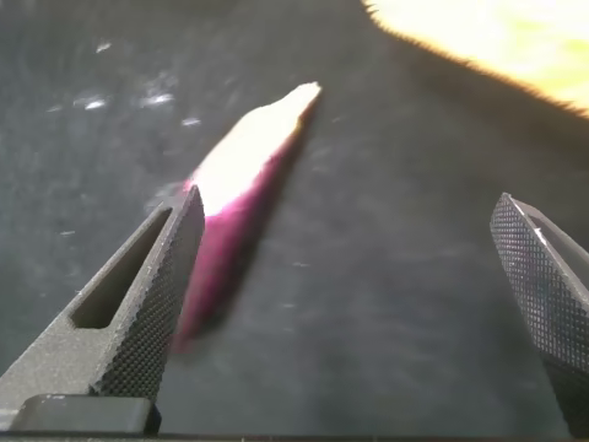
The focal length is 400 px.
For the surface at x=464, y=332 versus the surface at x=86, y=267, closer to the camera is the surface at x=464, y=332.
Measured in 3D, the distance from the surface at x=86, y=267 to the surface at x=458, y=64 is 10.1 inches.
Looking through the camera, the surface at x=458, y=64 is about 8.3 inches away.
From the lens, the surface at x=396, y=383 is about 8.8 inches away.
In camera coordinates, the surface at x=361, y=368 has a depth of 8.9 inches.
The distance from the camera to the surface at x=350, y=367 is 9.0 inches.
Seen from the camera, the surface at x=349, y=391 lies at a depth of 9.0 inches.
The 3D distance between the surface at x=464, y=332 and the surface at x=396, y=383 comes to 1.9 inches.
